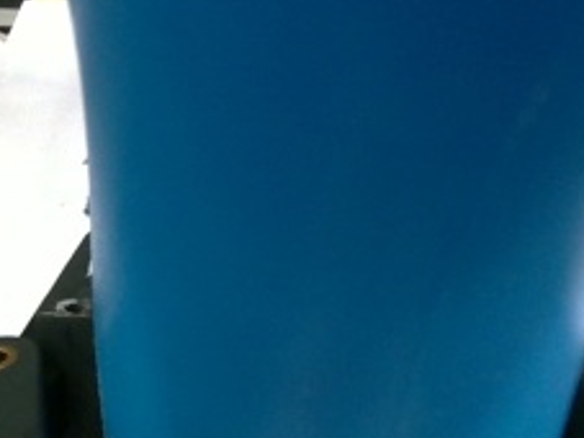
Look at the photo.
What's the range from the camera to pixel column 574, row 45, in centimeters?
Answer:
4.0
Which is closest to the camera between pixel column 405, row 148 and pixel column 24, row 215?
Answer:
pixel column 405, row 148
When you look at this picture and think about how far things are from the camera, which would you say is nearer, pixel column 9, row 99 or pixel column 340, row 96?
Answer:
pixel column 340, row 96
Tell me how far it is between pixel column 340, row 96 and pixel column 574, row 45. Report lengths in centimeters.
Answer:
1.6
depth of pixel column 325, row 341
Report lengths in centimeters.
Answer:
5.0
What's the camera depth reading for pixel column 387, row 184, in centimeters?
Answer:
4.4
